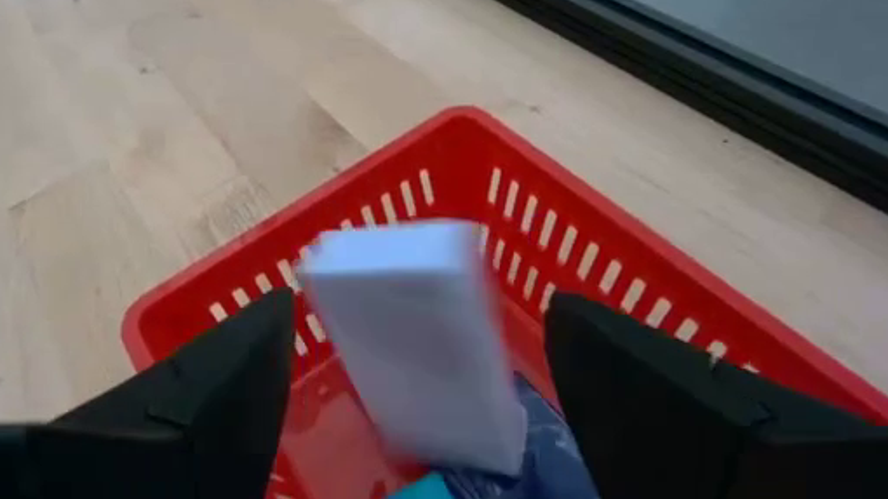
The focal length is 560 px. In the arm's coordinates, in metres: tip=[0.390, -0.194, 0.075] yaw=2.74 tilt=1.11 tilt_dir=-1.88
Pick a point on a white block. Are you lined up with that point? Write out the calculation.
White block: at (410, 339)
Spot straight below the gripper: (417, 309)
Error right in the image ~ -0.002 m
Error up in the image ~ -0.005 m
Image right, in the arm's axes = (cos(yaw), sin(yaw)) = (cos(2.74), sin(2.74)) = (-0.920, 0.391)
Image up, in the arm's axes = (-sin(yaw), cos(yaw)) = (-0.391, -0.920)
Move = error right * image right + error up * image up = -0.002 * (-0.920, 0.391) + (-0.005) * (-0.391, -0.920) = (0.004, 0.004) m
Goal = tip + move = (0.390, -0.194) + (0.004, 0.004) = (0.394, -0.190) m
Distance to move = sqrt(0.004**2 + 0.004**2) = 0.006 m
Lined up (within 0.02 m)? 0.006 < 0.02, so yes
